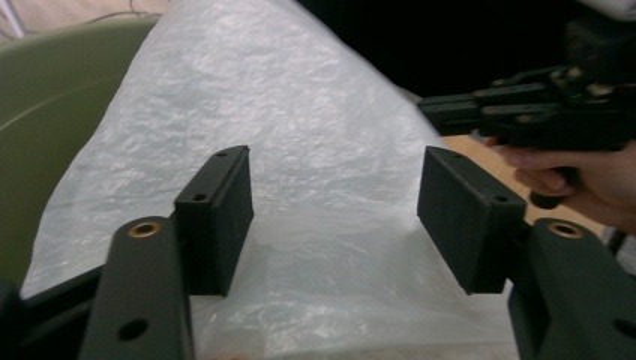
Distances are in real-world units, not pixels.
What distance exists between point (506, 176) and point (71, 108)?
44.8 cm

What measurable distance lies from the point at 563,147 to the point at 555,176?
3.5 cm

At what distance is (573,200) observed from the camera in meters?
0.251

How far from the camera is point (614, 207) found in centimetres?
23.7

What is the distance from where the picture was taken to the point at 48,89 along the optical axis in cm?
17.2

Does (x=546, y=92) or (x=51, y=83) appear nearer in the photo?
(x=51, y=83)

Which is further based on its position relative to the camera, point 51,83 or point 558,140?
point 558,140

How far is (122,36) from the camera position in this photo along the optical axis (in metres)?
0.189

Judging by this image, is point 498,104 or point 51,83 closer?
point 51,83

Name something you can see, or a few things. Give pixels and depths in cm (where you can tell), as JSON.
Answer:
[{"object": "bag", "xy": [315, 150]}, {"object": "green bin wall", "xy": [51, 113], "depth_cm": 17.7}]

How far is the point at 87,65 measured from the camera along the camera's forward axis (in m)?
0.184

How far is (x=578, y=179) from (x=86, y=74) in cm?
33.5

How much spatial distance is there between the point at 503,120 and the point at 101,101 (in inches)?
10.21

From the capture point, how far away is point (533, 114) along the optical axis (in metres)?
0.208

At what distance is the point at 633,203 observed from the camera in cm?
22.0

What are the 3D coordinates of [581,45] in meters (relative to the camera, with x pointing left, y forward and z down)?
(-0.168, 0.206, -0.086)

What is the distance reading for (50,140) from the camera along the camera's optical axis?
0.180m

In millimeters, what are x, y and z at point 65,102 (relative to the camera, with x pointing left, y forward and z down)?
(142, 182, -44)
